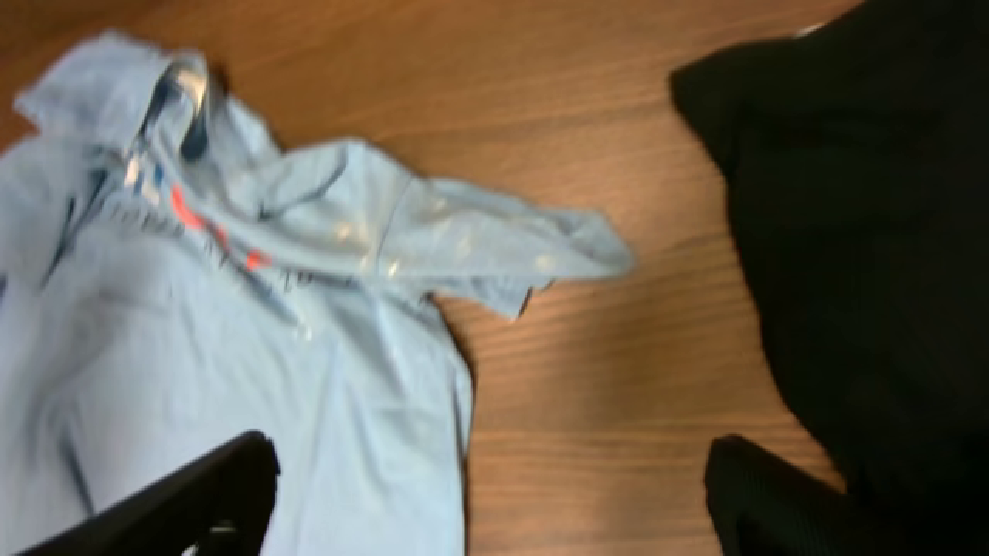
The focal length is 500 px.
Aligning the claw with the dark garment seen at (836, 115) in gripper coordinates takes 19 centimeters to the right and 4 centimeters up.
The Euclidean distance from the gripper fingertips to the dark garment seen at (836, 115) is 30 centimeters.
